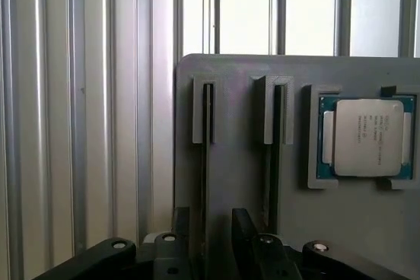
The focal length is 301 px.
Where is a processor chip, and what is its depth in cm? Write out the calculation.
Location: (364, 138)
Edges: (368, 176), (369, 99)
Size in pixels = √((369 − 368)² + (176 − 99)²) = 77 px
Actual size ≈ 4.2 cm
Depth = focal length × actual size / size in pixels = 301 × 4.2 / 77 = 16.4 cm
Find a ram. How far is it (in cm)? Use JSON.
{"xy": [205, 168], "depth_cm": 16.3}
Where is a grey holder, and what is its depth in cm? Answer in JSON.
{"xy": [246, 176], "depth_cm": 17.7}
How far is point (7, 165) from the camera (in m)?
0.184
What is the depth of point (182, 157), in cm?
18.1
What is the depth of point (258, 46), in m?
0.181
